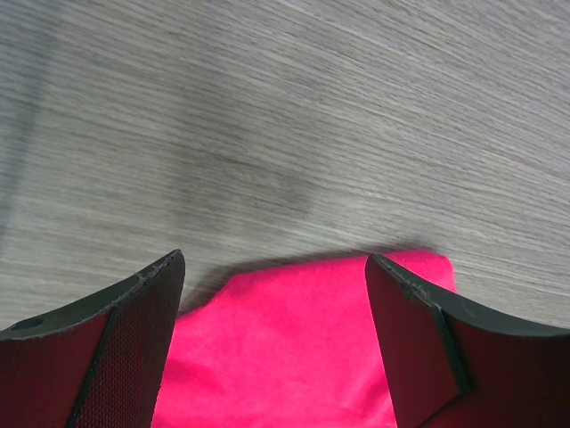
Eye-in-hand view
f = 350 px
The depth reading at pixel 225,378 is 19.1cm.
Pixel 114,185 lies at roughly 15.4cm from the camera.
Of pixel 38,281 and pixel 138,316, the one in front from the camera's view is pixel 138,316.
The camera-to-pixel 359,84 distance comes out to 17.2cm.
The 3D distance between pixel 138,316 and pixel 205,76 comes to 10.5cm.
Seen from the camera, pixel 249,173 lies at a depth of 16.9cm.
